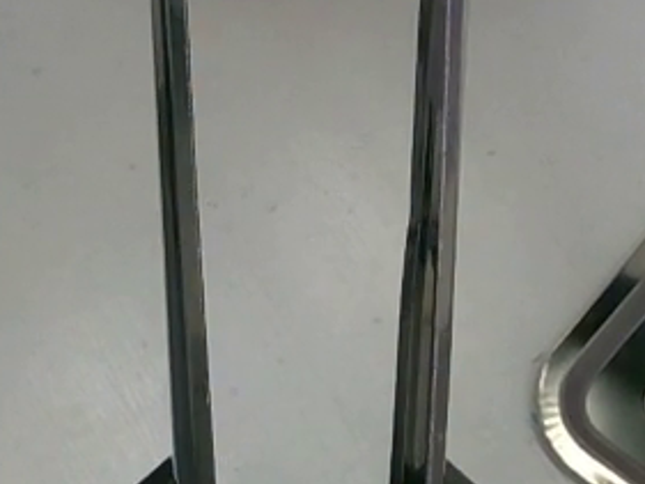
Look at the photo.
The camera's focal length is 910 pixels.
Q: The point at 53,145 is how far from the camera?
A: 47.0 centimeters
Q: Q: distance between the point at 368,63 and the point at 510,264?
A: 12.8 centimeters
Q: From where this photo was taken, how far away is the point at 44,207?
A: 45.6 centimeters
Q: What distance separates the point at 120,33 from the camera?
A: 49.2 centimeters
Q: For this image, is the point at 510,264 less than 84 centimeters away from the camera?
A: yes
